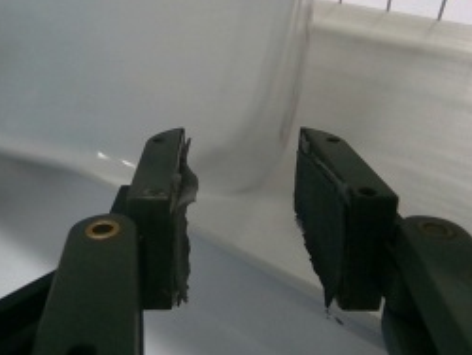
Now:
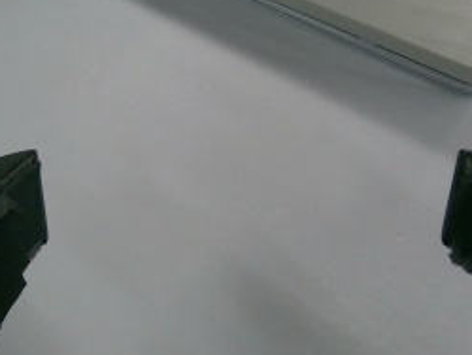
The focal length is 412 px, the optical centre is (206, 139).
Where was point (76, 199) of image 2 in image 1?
out of view
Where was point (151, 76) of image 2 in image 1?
out of view
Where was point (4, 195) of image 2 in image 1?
on the gripper
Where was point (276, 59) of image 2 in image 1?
out of view
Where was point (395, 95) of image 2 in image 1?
out of view
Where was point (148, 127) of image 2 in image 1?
out of view
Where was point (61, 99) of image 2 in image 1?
out of view
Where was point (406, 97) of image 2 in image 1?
out of view
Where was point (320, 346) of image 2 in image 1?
out of view
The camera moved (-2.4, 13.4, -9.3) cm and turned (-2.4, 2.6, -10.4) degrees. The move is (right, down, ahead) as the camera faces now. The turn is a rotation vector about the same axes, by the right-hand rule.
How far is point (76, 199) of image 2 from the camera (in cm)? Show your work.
Match in image 1: out of view, so can't triangulate
Depth by eye: about 18.1 cm
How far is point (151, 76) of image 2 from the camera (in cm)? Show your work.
Match in image 1: out of view, so can't triangulate
Depth by eye: about 22.3 cm
